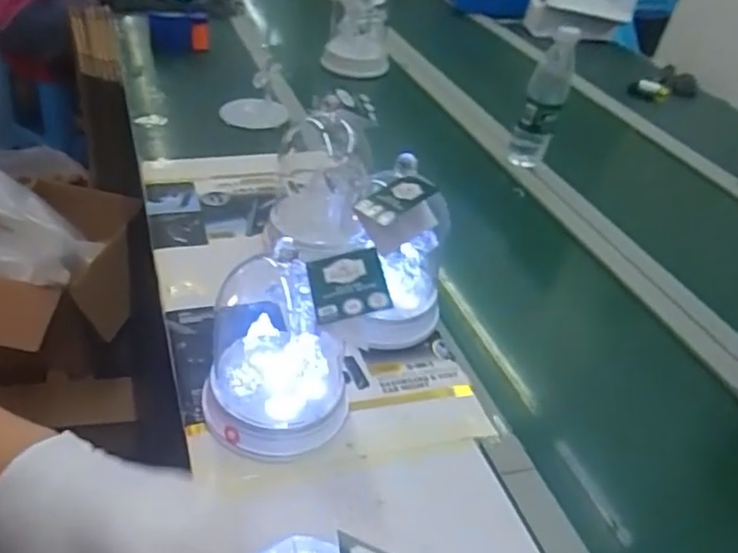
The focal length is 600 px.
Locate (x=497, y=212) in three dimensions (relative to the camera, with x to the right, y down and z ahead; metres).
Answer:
(0.249, -0.122, 1.256)

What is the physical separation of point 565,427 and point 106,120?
1182 millimetres

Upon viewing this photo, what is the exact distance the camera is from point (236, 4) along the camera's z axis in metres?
1.702

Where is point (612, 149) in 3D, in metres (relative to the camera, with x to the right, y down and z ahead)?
(0.543, -0.279, 1.490)

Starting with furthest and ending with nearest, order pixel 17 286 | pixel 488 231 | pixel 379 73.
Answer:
pixel 379 73 → pixel 488 231 → pixel 17 286

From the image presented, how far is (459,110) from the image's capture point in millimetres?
1318

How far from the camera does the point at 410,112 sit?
1387mm

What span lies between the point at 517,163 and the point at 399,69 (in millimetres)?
455

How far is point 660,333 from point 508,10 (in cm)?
126.7

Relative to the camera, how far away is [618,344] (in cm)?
110.9

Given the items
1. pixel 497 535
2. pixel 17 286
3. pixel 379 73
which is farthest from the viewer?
pixel 379 73

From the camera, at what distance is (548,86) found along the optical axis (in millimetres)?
1156

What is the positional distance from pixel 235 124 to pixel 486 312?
2.096ft

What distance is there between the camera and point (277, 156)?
1.048 meters

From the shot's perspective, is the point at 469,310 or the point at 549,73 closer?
the point at 549,73

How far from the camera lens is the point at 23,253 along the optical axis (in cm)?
115.5

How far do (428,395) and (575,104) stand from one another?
3.397 ft

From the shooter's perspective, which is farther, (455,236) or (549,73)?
(455,236)

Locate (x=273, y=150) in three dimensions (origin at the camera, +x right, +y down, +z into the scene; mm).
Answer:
(-172, -221, 1087)

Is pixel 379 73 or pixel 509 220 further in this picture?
pixel 379 73

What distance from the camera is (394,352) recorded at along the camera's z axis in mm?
743

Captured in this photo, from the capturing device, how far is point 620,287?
3.538ft

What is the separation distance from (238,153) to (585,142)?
33.39 inches
